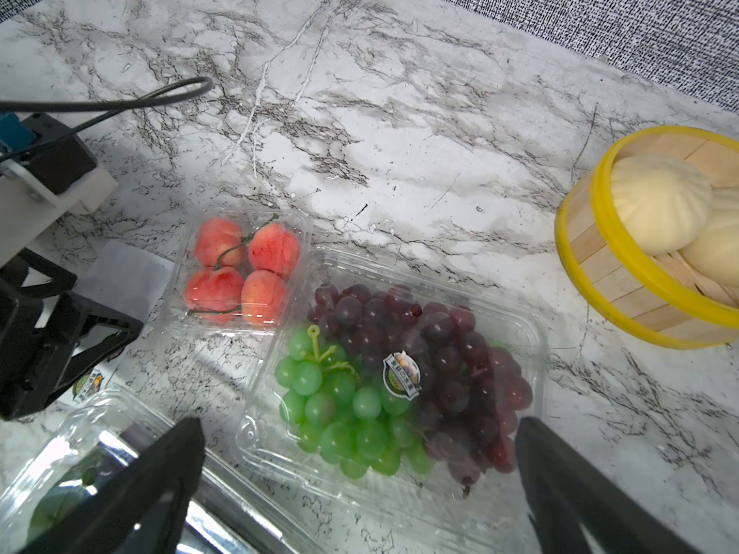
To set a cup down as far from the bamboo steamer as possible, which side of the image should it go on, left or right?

left

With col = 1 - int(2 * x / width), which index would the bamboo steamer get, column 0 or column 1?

column 0

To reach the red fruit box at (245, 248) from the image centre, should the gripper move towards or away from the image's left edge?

towards

